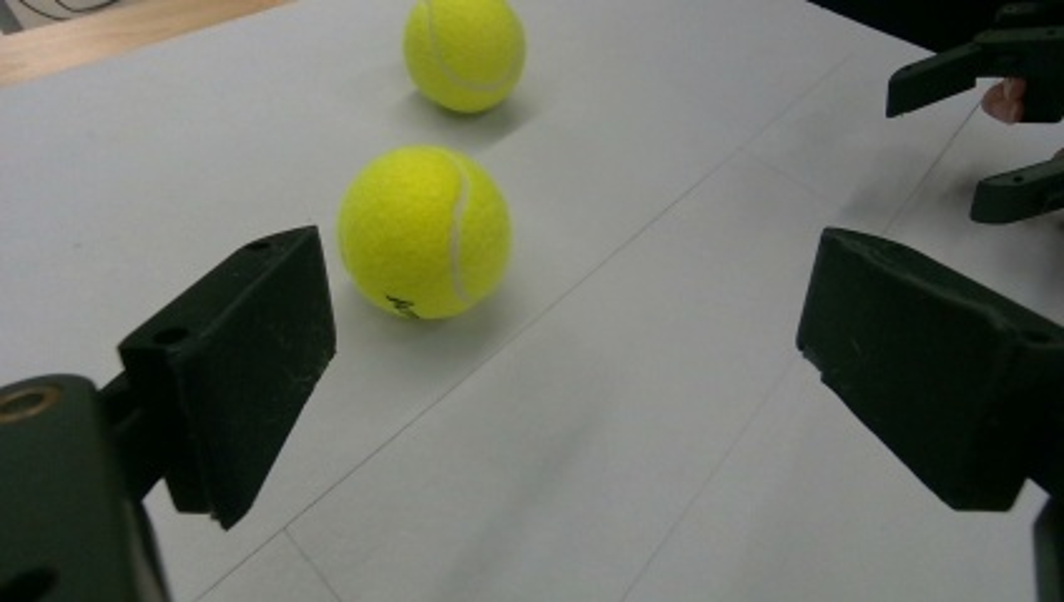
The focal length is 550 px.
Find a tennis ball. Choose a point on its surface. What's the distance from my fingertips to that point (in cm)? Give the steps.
Where the fingertips would meet: at (555, 277), depth ~ 10.8 cm
Tennis ball: at (422, 209), depth ~ 18.2 cm
Ahead = object depth - fingertip depth = 18.2 - 10.8 = 7.4 cm
Right of the fingertips ~ -4.1 cm
Down from the fingertips ~ -2.6 cm
Straight-line distance = sqrt(ahead**2 + right**2 + down**2) = sqrt(7.4**2 + (-4.1)**2 + (-2.6)**2) = 8.9 cm
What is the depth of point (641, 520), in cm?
18.7
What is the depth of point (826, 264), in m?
0.09
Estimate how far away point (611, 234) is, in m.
0.27
